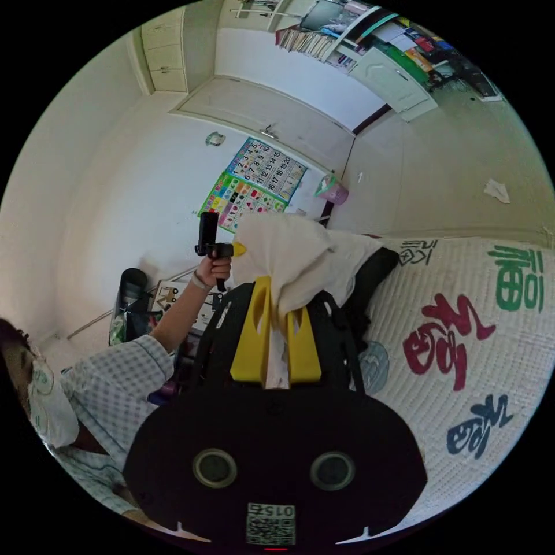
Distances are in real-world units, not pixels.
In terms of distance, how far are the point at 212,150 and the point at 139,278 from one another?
1277mm

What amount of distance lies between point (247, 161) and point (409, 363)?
5.128ft

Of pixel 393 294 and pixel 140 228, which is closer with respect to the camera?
pixel 393 294

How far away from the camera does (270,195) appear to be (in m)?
1.250

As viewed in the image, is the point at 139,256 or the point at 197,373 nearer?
the point at 197,373

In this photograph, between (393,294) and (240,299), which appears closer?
(240,299)

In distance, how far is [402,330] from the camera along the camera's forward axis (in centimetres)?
15.3

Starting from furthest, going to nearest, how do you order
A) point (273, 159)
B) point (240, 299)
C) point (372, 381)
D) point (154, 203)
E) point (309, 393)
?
point (273, 159)
point (154, 203)
point (372, 381)
point (240, 299)
point (309, 393)

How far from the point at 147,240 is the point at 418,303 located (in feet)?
5.237

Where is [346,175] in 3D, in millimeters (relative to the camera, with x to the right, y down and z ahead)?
(673, -1078, 1350)

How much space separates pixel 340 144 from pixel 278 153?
84.8 cm

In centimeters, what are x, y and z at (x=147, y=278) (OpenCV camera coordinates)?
(-112.8, -3.5, 113.2)

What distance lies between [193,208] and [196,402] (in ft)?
4.680

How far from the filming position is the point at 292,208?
1.335 meters

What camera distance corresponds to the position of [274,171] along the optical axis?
1.216 metres

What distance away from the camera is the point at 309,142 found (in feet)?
4.173

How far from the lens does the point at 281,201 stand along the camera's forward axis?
50.74 inches

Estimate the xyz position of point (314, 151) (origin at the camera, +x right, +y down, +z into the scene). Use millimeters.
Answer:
(353, -1313, 1303)

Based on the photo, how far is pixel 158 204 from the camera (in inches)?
40.52

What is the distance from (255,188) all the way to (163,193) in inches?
30.89

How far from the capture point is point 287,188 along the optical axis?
1276 mm

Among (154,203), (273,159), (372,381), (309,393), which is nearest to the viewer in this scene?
(309,393)

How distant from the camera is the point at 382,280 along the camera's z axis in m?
0.195
